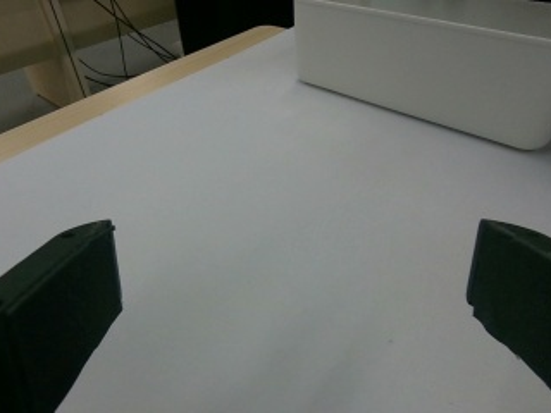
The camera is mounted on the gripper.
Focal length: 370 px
Measured from the camera, pixel (x=336, y=274) is 23.9 cm away.
Of pixel (x=116, y=98) and pixel (x=71, y=298), the camera is farther from pixel (x=116, y=98).
When pixel (x=31, y=298) and pixel (x=405, y=276) are compared by camera distance, the farther is pixel (x=405, y=276).
